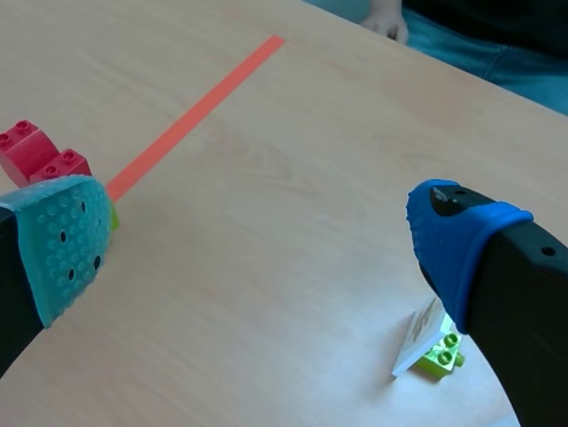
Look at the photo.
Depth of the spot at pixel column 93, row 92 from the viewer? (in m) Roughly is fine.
0.51

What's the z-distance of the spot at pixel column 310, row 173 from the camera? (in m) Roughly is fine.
0.48

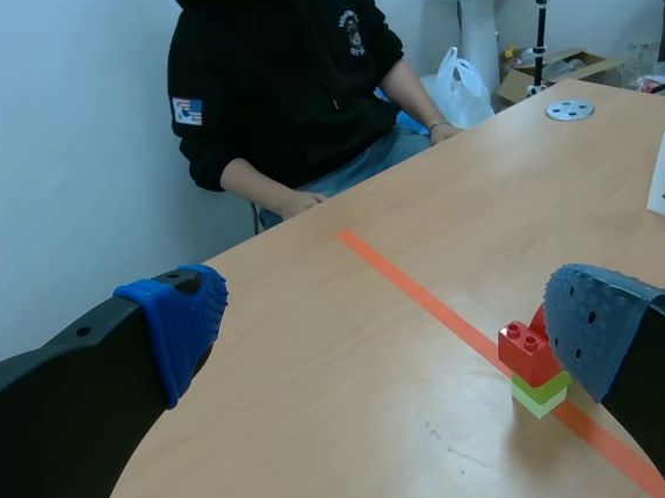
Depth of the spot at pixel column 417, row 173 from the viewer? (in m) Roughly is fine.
0.73

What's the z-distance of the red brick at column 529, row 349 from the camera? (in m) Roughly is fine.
0.34

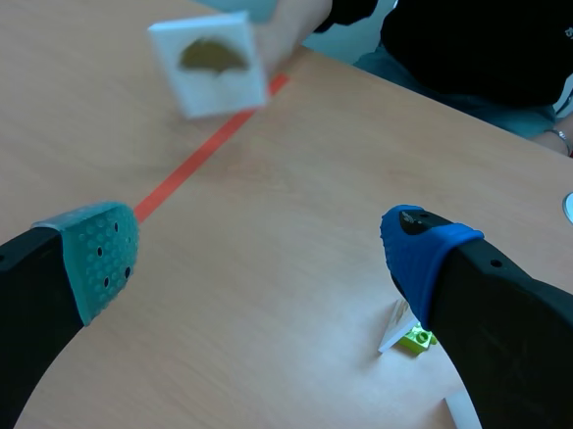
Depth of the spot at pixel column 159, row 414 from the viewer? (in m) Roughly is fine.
0.32

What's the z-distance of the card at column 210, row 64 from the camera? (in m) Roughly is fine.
0.39

